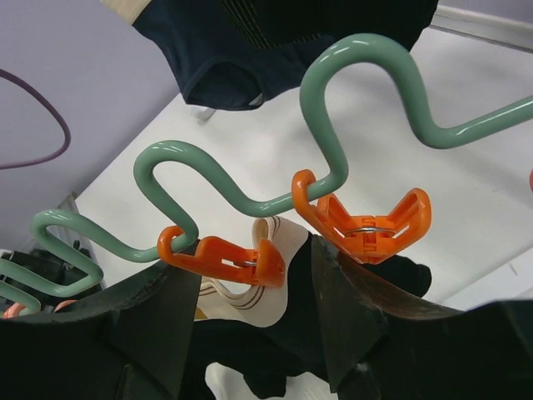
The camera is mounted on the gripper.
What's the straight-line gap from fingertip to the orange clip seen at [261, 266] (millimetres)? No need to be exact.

17 mm

